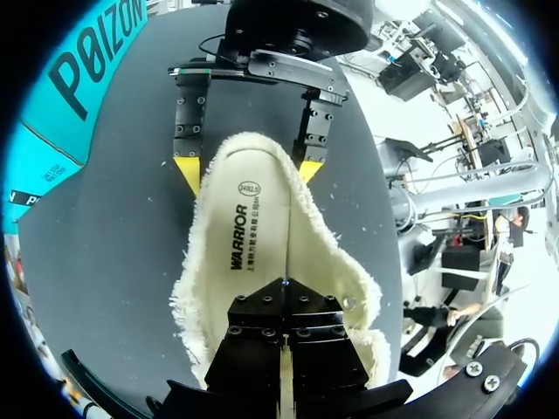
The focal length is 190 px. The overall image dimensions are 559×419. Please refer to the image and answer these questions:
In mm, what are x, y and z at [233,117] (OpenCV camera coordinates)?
(-54, -103, 170)

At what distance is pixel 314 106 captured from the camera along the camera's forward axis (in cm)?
12.5

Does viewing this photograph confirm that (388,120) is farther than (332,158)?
Yes

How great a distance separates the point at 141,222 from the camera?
130 mm

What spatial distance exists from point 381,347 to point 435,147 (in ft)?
4.305

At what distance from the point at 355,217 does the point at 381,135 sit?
1504 millimetres

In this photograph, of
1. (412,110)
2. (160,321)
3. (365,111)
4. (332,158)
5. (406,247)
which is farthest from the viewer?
(412,110)

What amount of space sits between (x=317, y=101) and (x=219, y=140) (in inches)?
3.92

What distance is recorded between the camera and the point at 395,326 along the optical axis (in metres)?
0.223

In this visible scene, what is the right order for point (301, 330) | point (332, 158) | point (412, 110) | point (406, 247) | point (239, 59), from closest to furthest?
point (301, 330)
point (239, 59)
point (332, 158)
point (406, 247)
point (412, 110)

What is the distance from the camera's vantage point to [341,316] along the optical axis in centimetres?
7.1

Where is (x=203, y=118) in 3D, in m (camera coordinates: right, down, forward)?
(-0.056, -0.066, 0.106)

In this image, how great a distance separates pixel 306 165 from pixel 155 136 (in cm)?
15.3

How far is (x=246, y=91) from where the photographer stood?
17.9cm

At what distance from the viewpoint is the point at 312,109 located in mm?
126

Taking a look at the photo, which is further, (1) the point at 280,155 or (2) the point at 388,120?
(2) the point at 388,120

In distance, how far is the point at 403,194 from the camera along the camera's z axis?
791 mm

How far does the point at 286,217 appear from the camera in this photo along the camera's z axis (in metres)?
0.145

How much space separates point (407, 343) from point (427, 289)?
23.38 inches

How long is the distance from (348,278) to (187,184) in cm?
14.9

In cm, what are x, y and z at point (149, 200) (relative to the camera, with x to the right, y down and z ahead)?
(-12.3, -1.3, 13.5)

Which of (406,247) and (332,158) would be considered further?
(406,247)

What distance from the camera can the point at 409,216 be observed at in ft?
2.598
